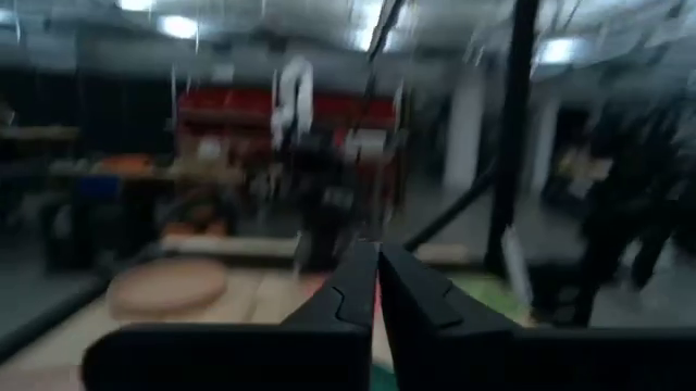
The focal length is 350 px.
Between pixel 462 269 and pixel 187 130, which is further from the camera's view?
pixel 187 130

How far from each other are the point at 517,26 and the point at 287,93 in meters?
2.149

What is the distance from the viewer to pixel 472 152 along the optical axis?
15.323 feet

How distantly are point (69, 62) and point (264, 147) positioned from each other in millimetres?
2635

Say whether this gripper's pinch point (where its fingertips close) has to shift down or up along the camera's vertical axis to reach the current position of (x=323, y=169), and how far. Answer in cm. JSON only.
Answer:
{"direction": "up", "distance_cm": 6.6}

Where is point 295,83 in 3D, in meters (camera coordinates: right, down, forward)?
(-0.410, -0.860, 2.595)

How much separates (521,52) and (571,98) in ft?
14.140

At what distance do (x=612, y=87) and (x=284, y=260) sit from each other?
466.2 centimetres

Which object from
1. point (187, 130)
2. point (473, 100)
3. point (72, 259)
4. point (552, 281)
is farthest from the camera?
point (473, 100)

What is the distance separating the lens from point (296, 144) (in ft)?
1.842

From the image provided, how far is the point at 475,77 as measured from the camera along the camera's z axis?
4.539 m

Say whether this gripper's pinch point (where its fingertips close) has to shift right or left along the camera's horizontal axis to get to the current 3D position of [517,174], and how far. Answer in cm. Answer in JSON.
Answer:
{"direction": "right", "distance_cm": 33.7}

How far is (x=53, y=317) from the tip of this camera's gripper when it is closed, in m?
0.600

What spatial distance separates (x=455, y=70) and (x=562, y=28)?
51.04 inches

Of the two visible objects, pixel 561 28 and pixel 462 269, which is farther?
pixel 561 28

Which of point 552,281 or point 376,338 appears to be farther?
point 552,281

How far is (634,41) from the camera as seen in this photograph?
3796 millimetres

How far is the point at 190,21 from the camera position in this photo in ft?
13.354

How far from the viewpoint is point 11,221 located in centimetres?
330.6

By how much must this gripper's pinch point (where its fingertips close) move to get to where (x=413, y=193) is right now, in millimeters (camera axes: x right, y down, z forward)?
(827, -93, 4589)

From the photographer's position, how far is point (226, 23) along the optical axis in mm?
4130

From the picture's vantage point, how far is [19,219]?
10.853 ft

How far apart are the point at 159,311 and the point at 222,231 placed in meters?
2.559

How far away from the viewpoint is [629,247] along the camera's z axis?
72.9cm

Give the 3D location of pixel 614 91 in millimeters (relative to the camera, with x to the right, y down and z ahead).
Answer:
(2982, -1217, 3931)

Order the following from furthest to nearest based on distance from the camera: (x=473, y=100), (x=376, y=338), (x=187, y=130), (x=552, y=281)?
(x=473, y=100) → (x=187, y=130) → (x=552, y=281) → (x=376, y=338)

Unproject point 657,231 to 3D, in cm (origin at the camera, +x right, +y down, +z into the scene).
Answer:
(60.9, 6.5, 69.2)
